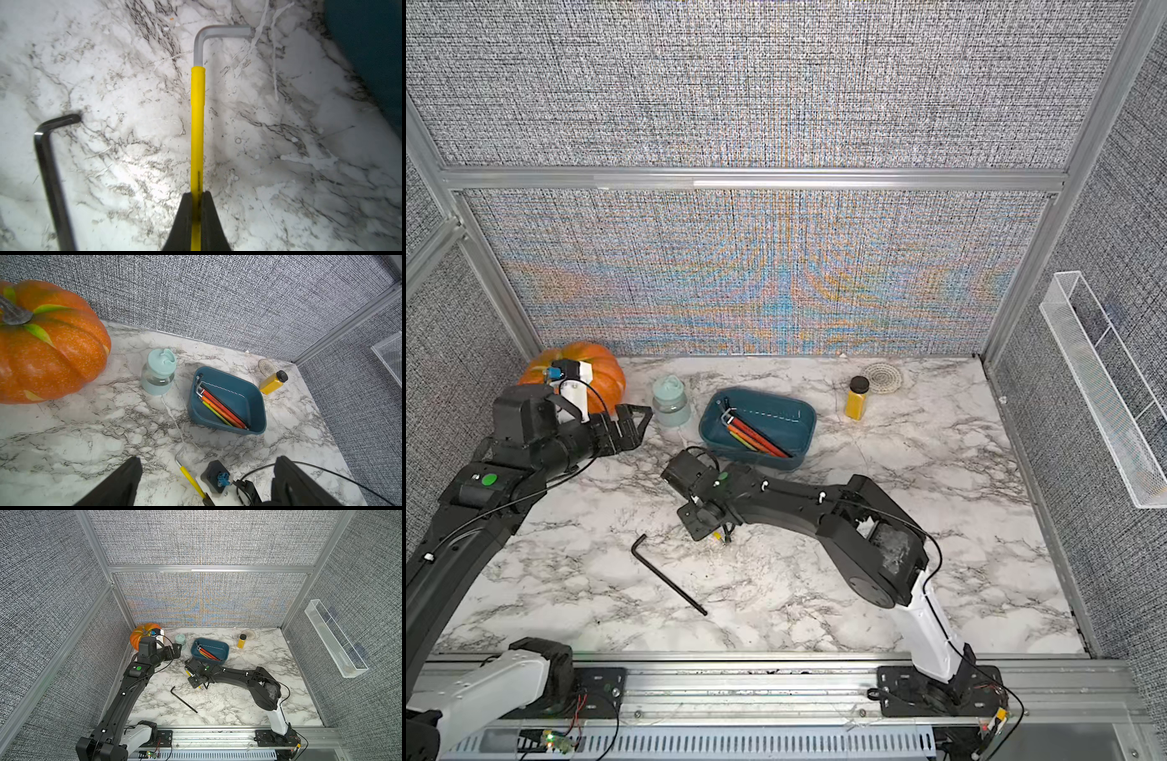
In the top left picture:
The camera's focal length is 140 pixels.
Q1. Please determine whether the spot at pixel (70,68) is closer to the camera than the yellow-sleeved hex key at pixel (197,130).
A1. no

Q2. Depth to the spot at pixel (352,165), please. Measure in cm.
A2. about 12.0 cm

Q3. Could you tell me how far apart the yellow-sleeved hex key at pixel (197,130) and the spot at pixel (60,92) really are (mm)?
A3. about 132 mm

